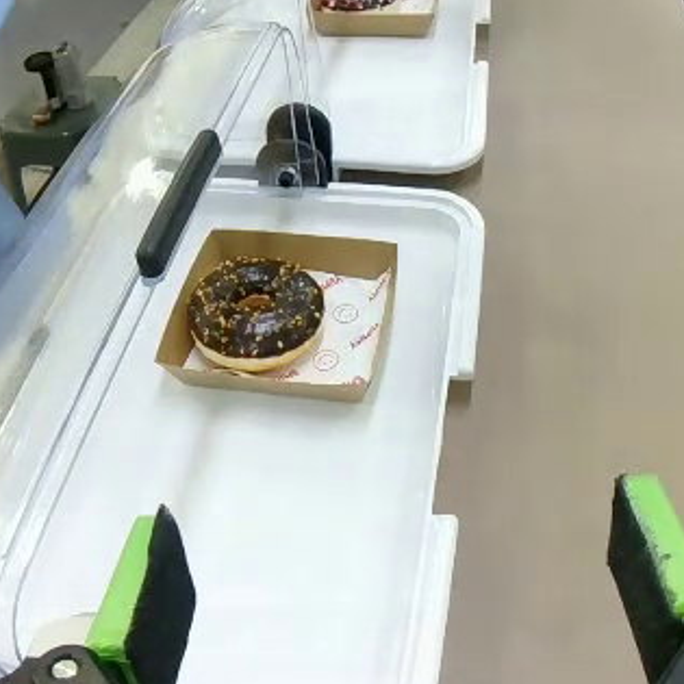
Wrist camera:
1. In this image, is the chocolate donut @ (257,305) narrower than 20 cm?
Yes.
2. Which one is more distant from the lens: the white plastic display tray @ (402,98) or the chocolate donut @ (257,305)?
The white plastic display tray.
